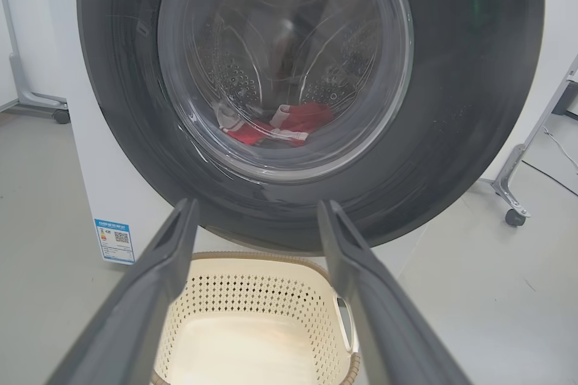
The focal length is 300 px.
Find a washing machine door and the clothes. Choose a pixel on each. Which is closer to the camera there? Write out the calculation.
Washing machine door: pixel (453, 96), depth: about 33.0 cm
Clothes: pixel (294, 121), depth: about 47.6 cm
Compare the depths: 33.0 < 47.6
Closer: washing machine door
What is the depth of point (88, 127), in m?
0.44
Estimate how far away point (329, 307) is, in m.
0.48
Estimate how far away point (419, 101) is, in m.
0.35
